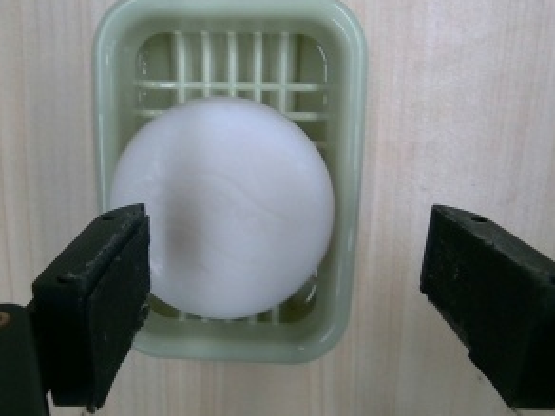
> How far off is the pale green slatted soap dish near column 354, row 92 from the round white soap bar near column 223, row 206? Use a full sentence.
The pale green slatted soap dish near column 354, row 92 lies at a distance from the round white soap bar near column 223, row 206 of about 5.4 centimetres.
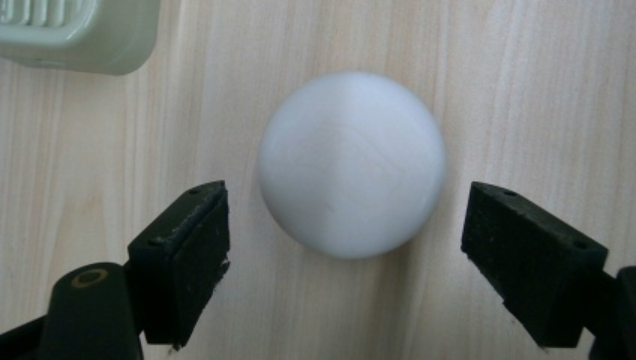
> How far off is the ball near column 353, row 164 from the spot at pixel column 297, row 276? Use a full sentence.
The ball near column 353, row 164 lies at a distance from the spot at pixel column 297, row 276 of about 6.8 centimetres.
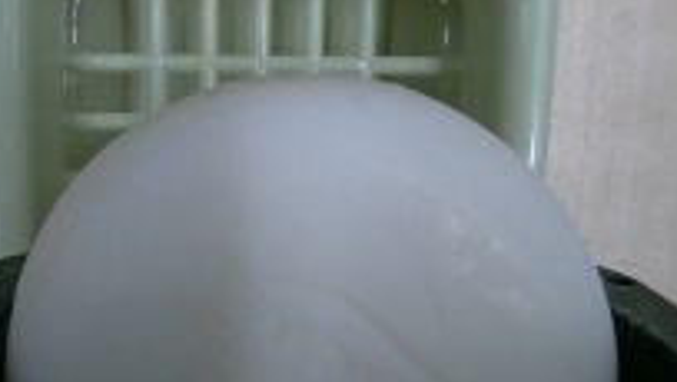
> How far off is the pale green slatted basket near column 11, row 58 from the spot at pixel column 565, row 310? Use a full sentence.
The pale green slatted basket near column 11, row 58 lies at a distance from the spot at pixel column 565, row 310 of about 8.3 centimetres.
